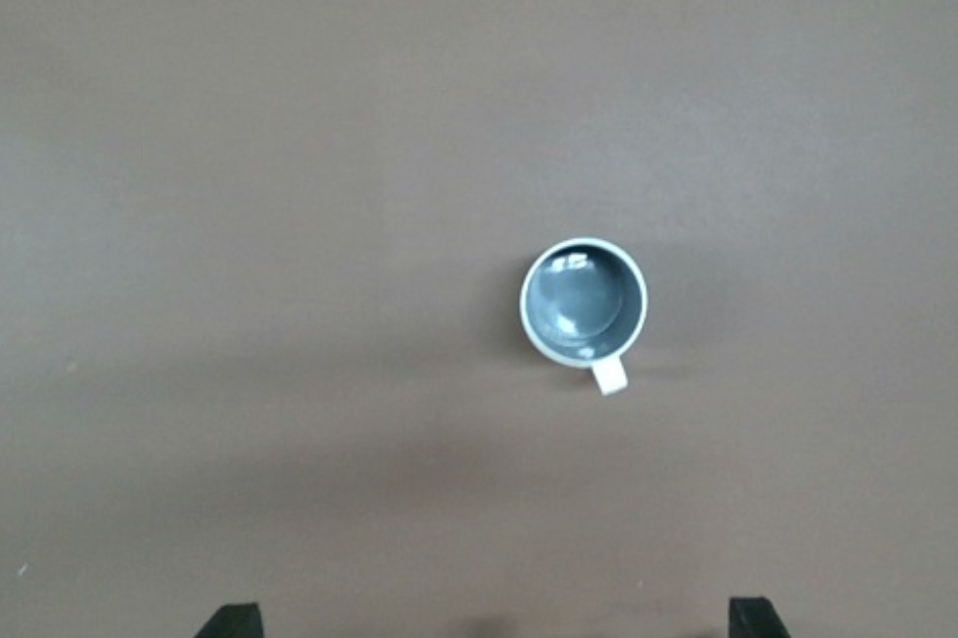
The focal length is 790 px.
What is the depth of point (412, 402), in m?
0.611
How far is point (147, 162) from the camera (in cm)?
58.9
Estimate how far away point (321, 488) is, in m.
0.618
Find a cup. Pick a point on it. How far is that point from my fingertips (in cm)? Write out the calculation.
Where the fingertips would meet: at (497, 614), depth ~ 16.4 cm
Cup: at (581, 292), depth ~ 58.8 cm
Ahead = object depth - fingertip depth = 58.8 - 16.4 = 42.4 cm
Right of the fingertips ~ 3.5 cm
Down from the fingertips ~ -8.6 cm
Total distance = sqrt(ahead**2 + right**2 + down**2) = sqrt(42.4**2 + 3.5**2 + (-8.6)**2) = 43.4 cm
